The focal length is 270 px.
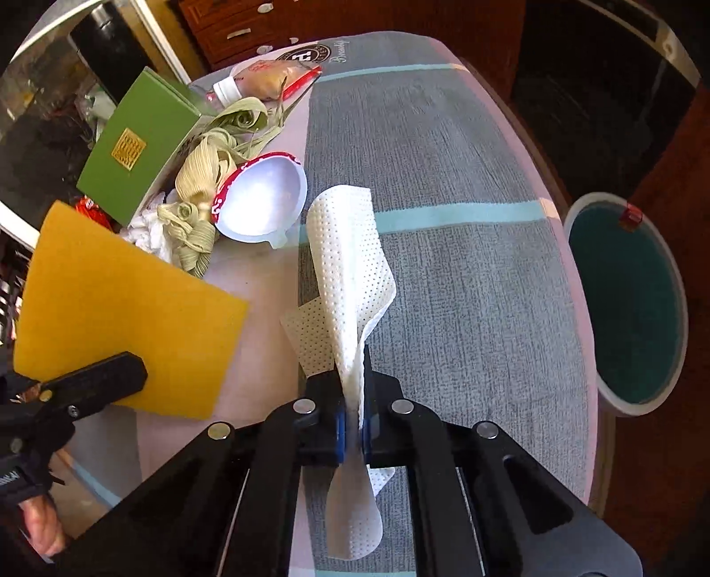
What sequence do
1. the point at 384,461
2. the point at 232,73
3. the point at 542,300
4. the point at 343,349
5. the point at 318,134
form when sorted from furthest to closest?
the point at 232,73, the point at 318,134, the point at 542,300, the point at 343,349, the point at 384,461

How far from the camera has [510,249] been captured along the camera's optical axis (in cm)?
13.6

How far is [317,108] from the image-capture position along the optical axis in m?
0.212

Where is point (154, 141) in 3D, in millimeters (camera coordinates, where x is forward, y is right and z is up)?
(119, -123, 90)

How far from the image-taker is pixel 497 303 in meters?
0.127

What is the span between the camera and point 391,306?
136mm

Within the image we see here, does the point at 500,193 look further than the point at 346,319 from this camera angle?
Yes

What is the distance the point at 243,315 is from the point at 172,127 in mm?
125

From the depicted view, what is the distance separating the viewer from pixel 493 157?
0.160 meters

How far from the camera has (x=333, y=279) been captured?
10.3 cm

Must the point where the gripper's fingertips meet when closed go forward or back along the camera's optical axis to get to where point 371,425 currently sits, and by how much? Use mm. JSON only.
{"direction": "back", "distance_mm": 57}

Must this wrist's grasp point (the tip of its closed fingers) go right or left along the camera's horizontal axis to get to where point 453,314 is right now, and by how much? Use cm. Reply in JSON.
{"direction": "right", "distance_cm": 5.0}

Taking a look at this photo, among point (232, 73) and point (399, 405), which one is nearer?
point (399, 405)

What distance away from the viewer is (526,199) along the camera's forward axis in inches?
5.69

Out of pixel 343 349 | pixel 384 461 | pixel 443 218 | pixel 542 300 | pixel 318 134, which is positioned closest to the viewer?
pixel 384 461

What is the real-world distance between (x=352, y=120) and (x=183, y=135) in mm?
134

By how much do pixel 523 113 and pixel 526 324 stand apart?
3.164 feet

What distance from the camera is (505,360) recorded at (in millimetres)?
116

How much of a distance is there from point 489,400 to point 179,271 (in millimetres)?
151

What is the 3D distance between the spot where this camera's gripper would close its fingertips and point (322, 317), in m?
0.027

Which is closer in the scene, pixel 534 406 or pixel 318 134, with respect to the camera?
pixel 534 406

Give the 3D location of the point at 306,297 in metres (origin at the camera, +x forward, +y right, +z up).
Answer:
(0.147, -0.024, -0.006)

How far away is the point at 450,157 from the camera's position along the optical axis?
16.6 cm

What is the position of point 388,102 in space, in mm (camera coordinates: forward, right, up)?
(199, 33, 160)

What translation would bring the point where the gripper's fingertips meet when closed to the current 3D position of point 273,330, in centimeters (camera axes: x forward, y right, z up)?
(1.3, -4.3, 1.2)

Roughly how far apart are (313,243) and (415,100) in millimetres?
184

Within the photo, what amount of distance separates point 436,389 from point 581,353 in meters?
0.088
